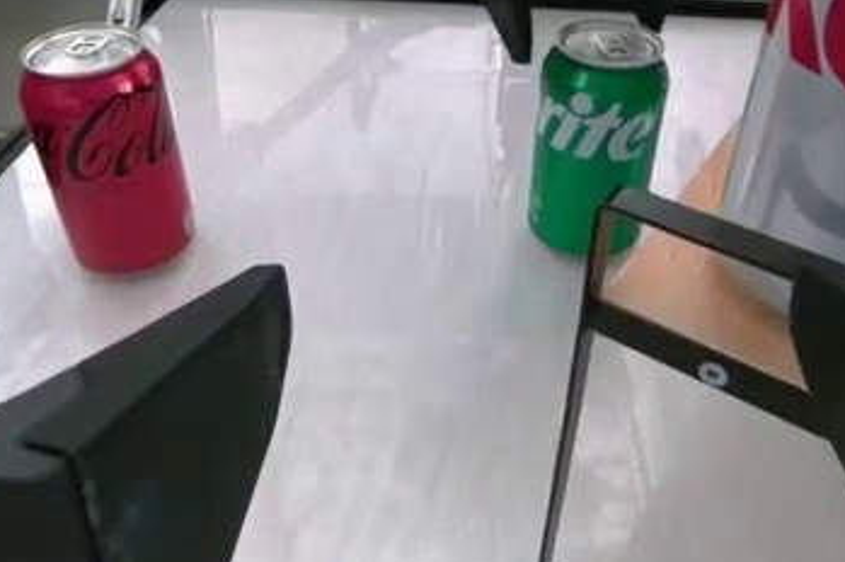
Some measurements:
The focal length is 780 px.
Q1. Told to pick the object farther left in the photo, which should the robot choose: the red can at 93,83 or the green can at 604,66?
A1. the red can

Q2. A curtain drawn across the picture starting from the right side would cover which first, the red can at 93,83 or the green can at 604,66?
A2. the green can

